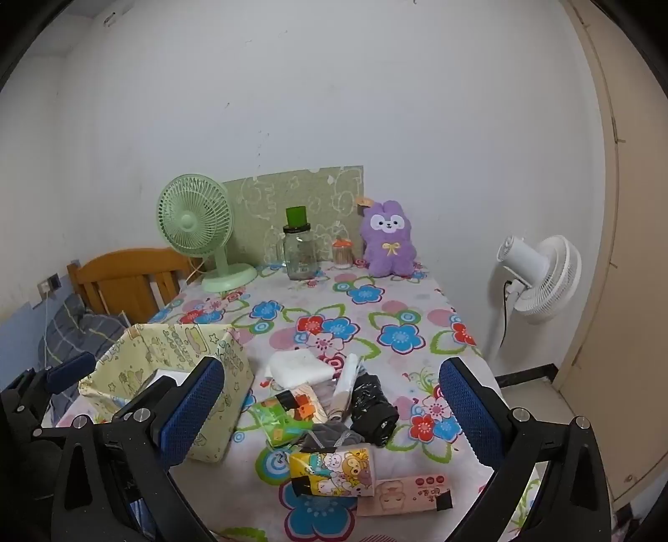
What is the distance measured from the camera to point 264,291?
0.632m

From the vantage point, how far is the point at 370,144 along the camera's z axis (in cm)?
64.6

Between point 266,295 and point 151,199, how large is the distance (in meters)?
0.610

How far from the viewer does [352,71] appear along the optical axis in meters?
0.549

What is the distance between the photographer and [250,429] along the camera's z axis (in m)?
0.269

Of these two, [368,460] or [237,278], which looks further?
[237,278]

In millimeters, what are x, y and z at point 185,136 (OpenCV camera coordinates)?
(-479, -487, 637)

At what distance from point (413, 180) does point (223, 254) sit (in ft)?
1.915

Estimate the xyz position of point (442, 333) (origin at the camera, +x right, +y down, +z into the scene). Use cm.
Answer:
(19.1, 8.3, 41.1)

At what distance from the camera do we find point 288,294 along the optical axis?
60.2 cm

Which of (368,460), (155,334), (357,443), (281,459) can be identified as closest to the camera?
(368,460)

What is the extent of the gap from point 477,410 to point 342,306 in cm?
46.0

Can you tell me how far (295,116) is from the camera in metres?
0.618

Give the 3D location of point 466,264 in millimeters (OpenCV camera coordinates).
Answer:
(445, -70, 769)

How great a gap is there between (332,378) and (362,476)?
15.3 centimetres

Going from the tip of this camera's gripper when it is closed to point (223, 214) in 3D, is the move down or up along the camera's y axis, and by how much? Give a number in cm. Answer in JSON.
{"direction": "up", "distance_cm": 20.3}

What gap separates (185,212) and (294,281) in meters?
0.331

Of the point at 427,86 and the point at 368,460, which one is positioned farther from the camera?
the point at 427,86

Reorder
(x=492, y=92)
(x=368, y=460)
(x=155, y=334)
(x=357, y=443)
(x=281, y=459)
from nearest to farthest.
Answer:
(x=368, y=460) < (x=357, y=443) < (x=281, y=459) < (x=155, y=334) < (x=492, y=92)

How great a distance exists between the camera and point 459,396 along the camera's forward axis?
0.084 m

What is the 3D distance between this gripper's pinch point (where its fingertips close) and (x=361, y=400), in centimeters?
17.7

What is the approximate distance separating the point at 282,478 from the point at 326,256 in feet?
2.141

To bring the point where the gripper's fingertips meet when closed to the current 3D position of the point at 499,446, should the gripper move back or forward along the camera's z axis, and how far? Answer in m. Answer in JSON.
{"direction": "back", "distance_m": 0.077}

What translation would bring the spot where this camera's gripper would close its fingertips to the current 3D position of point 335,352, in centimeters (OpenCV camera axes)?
(0.4, 6.8, 26.7)

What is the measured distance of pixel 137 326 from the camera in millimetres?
323

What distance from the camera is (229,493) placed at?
0.186m

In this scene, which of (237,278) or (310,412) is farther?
(237,278)
